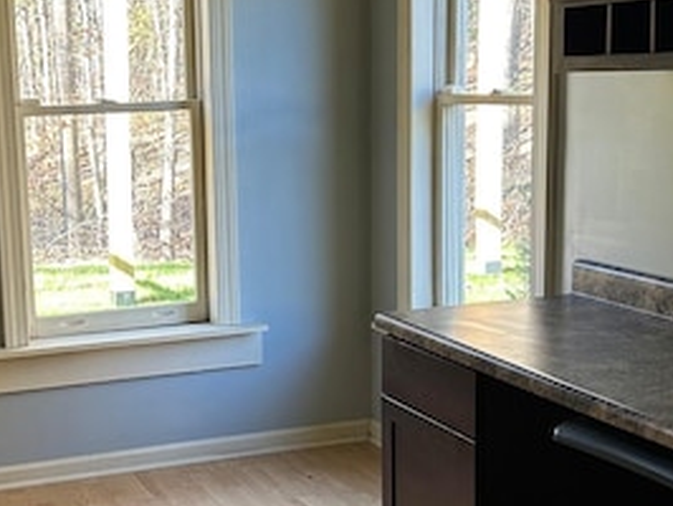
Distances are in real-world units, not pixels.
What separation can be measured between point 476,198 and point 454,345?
130 cm

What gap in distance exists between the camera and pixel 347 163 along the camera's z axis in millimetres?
4229

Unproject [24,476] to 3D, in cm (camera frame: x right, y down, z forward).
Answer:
(-108, 78, 384)

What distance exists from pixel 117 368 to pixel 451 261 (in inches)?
47.7

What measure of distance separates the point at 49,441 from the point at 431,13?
1959mm

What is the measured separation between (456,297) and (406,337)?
117 cm

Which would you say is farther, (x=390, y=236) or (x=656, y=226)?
(x=390, y=236)

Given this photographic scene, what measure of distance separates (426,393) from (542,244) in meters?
0.72

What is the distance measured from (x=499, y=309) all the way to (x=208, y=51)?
59.9 inches

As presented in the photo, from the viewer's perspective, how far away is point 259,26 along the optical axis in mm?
4001

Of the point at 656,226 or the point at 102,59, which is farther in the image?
the point at 102,59

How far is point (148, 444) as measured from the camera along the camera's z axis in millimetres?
4030

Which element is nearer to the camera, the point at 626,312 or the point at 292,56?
the point at 626,312

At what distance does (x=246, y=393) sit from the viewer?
417cm

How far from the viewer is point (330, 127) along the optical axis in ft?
13.7

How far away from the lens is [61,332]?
3878mm

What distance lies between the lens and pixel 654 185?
293 centimetres

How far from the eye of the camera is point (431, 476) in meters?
2.81

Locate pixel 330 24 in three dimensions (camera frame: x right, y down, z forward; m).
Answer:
(-0.03, -0.82, 4.13)

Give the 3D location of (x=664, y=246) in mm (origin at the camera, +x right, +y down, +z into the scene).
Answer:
(793, -14, 2916)

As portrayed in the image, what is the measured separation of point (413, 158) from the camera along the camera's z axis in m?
3.97
